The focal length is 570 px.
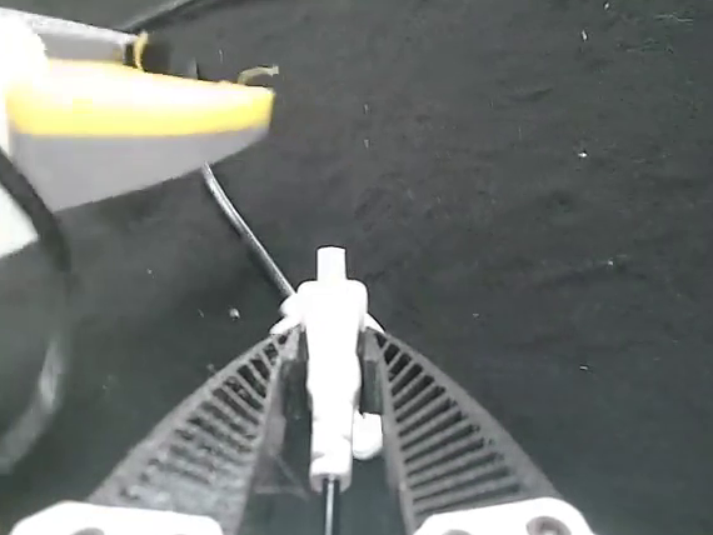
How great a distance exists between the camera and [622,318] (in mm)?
184

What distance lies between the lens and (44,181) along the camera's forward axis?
0.102m

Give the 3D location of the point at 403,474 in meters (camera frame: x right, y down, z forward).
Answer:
(0.007, 0.031, 0.086)

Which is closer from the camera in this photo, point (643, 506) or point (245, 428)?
point (245, 428)

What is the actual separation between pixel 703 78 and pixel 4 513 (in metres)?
0.287

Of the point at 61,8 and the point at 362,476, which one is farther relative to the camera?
the point at 61,8

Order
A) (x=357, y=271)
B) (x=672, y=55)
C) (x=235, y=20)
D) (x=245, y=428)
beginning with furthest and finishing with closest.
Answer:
(x=235, y=20)
(x=672, y=55)
(x=357, y=271)
(x=245, y=428)

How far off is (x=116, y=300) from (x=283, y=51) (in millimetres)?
121

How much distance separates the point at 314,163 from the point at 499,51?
90 mm

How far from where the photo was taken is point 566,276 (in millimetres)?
191

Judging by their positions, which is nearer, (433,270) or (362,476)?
(362,476)

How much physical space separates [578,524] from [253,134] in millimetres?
108

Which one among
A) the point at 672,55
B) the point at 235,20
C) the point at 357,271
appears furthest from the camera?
the point at 235,20

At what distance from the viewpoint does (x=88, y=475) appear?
17.8cm

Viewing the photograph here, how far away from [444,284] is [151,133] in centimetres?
11.4

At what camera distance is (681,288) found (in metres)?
0.186

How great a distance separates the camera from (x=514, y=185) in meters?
0.206

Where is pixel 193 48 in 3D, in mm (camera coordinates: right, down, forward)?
(-70, -94, 244)

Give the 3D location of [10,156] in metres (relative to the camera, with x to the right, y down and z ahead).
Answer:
(-0.058, -0.018, 0.096)

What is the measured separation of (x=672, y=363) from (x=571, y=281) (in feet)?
0.127

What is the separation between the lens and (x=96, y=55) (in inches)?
5.79

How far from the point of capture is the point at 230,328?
19.4cm

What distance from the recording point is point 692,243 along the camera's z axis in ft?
0.629
